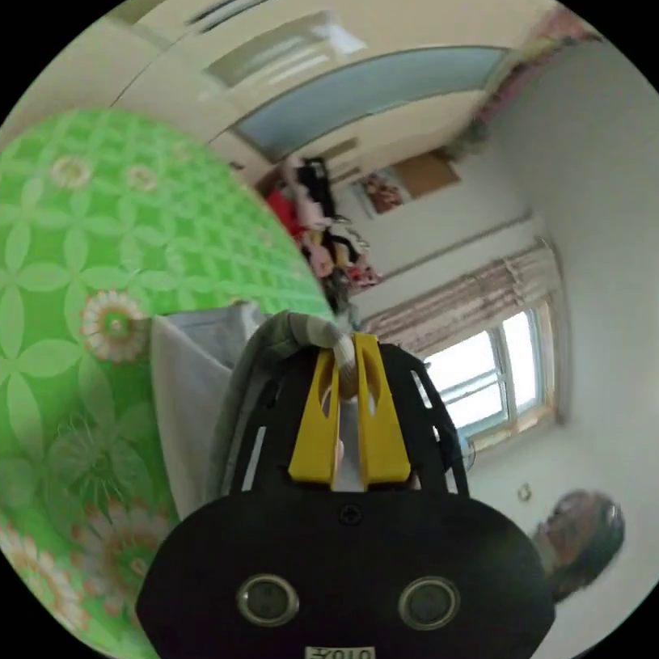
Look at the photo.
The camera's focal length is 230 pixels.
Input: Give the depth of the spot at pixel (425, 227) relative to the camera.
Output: About 7.0 feet.
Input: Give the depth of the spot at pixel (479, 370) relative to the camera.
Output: About 8.7 feet.
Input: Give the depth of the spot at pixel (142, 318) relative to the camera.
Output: About 0.8 feet.
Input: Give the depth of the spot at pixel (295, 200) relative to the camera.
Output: About 4.0 feet.
